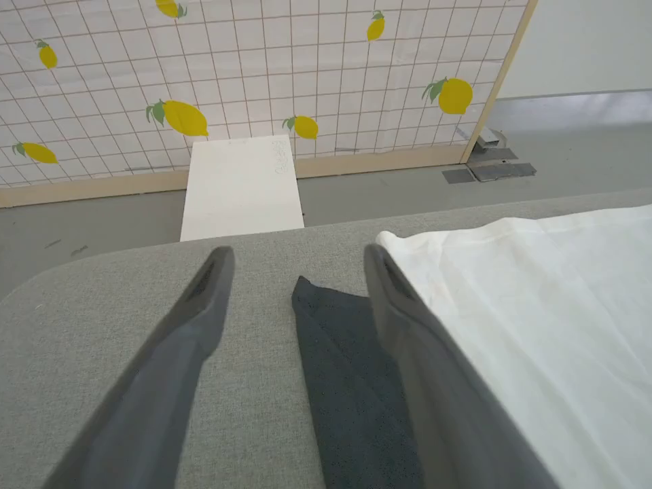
How far away does the surface at (486, 396) sit from the point where this was shot?

~7.4 cm

Could you tell me how far apart the surface at (639, 305) and the surface at (599, 324) really are?

~4.5 cm

What's the spatial distance between the surface at (13, 329) and the surface at (55, 59)?

~53.5 cm

how much behind the surface at (599, 324) is the surface at (229, 155)

~44.0 cm

How far into the scene is the surface at (639, 305), counting from the camera?

~27.7 cm

How far back from the lens is the surface at (55, 59)?

~52.2 cm

What's the 3D distance the surface at (486, 396) to the surface at (229, 155)?

~71.2 cm

Taking 86 cm as the threshold, is the surface at (20, 41) beyond it from the camera? Yes or no?

no

